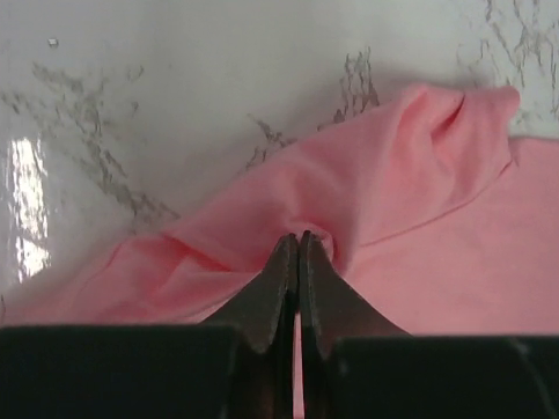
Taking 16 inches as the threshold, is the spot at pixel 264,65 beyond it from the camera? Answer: no
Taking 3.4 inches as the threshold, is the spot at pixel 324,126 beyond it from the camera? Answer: yes
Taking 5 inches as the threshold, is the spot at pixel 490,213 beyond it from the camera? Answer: yes
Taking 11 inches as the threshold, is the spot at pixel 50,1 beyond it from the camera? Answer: no
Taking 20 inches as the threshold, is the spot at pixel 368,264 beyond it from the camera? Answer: no
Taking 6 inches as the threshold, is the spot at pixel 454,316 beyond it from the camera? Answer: yes
